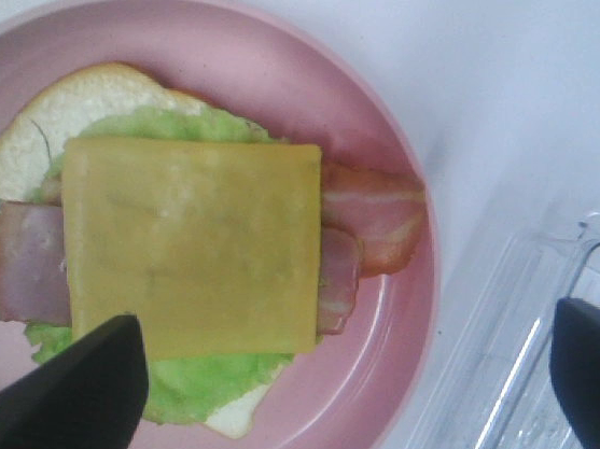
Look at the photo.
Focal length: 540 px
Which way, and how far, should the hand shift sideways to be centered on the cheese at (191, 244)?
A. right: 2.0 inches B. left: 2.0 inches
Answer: B
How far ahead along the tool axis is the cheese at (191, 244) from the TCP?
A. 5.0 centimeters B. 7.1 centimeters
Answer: B
